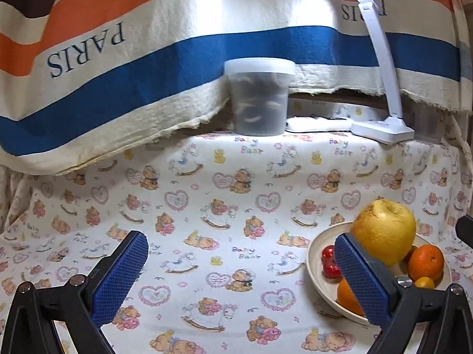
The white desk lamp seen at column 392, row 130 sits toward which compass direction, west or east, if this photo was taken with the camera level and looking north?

East.

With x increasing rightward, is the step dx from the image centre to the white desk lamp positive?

Yes.

